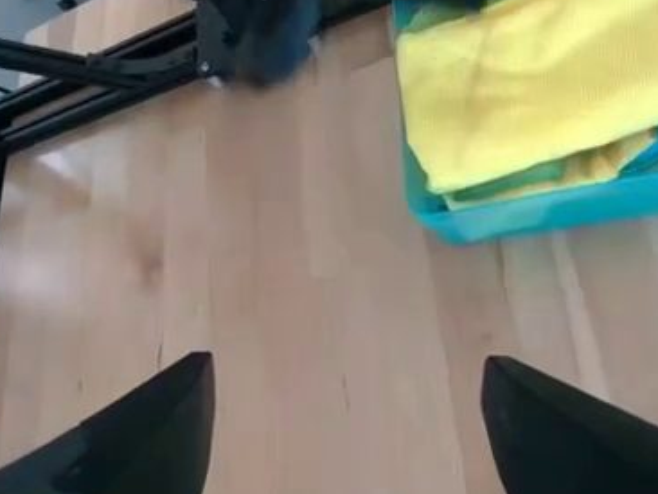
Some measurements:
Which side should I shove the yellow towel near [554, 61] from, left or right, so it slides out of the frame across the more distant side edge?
right
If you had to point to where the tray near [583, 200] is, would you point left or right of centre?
right
